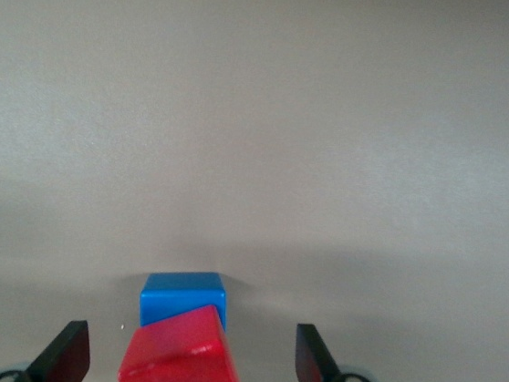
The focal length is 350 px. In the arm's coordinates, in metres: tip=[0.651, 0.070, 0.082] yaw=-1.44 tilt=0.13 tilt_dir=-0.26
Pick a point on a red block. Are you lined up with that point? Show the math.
Red block: pixel (185, 371)
Where the gripper would land: (196, 331)
Offset right in the image ≈ -0.005 m
Offset up in the image ≈ -0.013 m
Image right, in the arm's axes = (cos(yaw), sin(yaw)) = (cos(-1.44), sin(-1.44)) = (0.130, -0.991)
Image up, in the arm's axes = (-sin(yaw), cos(yaw)) = (0.991, 0.130)
Move = offset right × image right + offset up × image up = -0.005 × (0.130, -0.991) + (-0.013) × (0.991, 0.130) = (-0.014, 0.003) m
Goal = tip + move = (0.651, 0.070) + (-0.014, 0.003) = (0.637, 0.073) m
Distance to move = √((-0.014)² + 0.003²) = 0.014 m
Lined up (within 0.02 m)? 0.014 < 0.02, so yes
